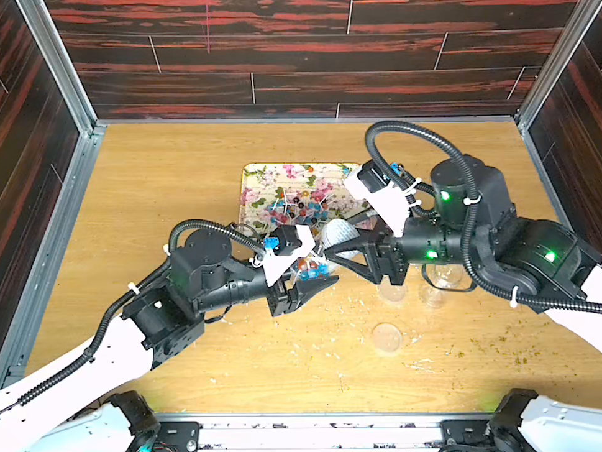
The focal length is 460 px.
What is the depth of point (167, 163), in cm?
113.7
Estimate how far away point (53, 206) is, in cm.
110.5
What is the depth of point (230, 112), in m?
1.23
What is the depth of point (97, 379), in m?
0.48
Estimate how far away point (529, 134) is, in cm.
124.4
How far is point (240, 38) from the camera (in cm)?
103.5
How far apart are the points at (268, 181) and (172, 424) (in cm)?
53.6
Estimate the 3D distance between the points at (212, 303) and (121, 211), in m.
0.53
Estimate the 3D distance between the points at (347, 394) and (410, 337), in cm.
16.3
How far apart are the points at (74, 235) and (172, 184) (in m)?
0.24
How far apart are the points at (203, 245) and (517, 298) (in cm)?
34.4
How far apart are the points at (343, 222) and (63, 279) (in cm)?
65.3
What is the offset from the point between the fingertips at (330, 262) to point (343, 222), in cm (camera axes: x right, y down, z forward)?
1.4, -6.4, -4.2
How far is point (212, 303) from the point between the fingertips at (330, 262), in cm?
18.0
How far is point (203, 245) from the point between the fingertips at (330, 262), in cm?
20.7
